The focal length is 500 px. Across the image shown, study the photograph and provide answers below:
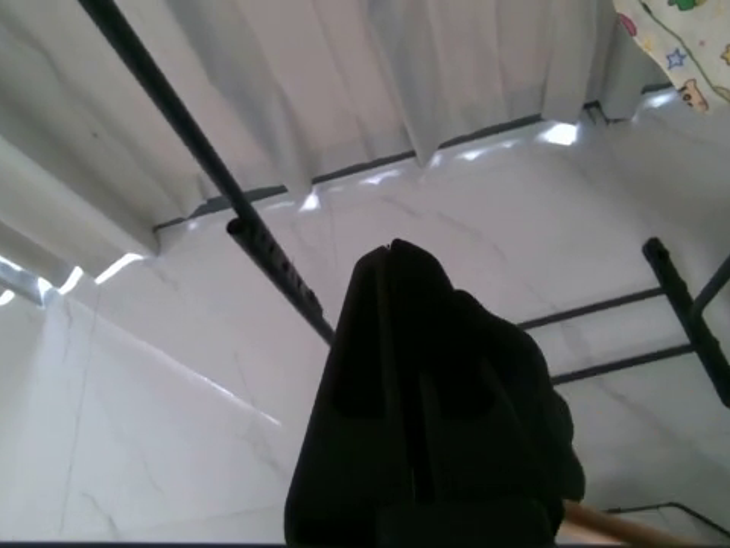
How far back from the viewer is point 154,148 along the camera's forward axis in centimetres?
139.8

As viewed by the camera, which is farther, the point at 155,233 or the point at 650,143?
the point at 155,233

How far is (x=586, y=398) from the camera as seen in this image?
1132 millimetres

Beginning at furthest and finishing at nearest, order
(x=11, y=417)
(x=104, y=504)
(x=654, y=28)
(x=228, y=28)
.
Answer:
(x=11, y=417), (x=104, y=504), (x=228, y=28), (x=654, y=28)

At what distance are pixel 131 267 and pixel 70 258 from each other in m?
0.180

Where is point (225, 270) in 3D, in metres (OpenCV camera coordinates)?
(-0.434, -0.011, 1.529)

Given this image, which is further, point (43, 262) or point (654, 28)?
point (43, 262)

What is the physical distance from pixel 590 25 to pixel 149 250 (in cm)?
140.7

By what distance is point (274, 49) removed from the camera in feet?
3.825

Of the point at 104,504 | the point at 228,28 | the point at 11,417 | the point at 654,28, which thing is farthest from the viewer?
the point at 11,417

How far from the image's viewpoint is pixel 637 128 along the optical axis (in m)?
1.431

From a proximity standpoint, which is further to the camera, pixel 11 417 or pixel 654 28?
pixel 11 417

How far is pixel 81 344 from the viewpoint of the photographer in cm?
150.8

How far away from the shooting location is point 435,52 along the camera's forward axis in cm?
124.0

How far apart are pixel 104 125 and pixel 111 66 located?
7.16 inches

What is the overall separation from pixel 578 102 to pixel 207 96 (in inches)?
40.30

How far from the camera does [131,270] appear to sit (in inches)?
63.06

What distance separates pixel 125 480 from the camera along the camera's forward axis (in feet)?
4.188

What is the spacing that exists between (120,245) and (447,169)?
1.045 meters

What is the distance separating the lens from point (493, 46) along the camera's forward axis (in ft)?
4.124

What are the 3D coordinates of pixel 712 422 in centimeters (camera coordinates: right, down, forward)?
(73.2, 31.3, 105.0)

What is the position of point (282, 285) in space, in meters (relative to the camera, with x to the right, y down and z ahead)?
(-0.116, 0.017, 0.689)

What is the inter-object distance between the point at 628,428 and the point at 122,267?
1520mm
